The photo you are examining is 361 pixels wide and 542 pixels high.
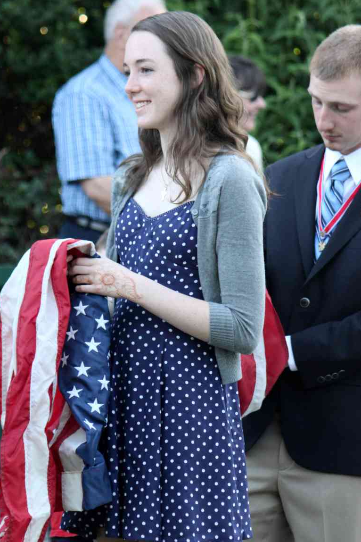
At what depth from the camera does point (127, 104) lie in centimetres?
1017

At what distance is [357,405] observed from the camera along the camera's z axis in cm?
588

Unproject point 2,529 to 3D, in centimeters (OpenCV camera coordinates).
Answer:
(-40, 58, 488)

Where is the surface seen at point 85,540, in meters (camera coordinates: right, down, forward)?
(-0.27, 0.77, 6.20)

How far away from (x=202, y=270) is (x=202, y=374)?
25 centimetres

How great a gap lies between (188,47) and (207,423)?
93 cm

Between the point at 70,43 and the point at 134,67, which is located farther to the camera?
the point at 70,43

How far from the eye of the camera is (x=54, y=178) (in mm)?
13471

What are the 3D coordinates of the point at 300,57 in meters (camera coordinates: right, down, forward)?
(0.74, -1.32, 13.43)

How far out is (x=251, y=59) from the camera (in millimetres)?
12940

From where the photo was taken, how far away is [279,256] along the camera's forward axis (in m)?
6.14

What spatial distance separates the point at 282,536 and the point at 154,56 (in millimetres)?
1604

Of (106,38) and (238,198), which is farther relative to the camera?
(106,38)

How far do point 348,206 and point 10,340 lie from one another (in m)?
1.30

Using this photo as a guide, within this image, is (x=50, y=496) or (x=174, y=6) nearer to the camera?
(x=50, y=496)

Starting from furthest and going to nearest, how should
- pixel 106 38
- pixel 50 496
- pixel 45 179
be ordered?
pixel 45 179
pixel 106 38
pixel 50 496

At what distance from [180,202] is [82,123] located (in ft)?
15.8

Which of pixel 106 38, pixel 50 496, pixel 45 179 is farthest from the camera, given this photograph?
pixel 45 179

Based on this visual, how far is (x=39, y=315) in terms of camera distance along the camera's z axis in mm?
4933

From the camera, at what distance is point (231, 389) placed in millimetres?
5304

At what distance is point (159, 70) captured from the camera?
529 centimetres

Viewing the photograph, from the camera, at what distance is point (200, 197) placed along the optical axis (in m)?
5.16

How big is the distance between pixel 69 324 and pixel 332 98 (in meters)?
1.26
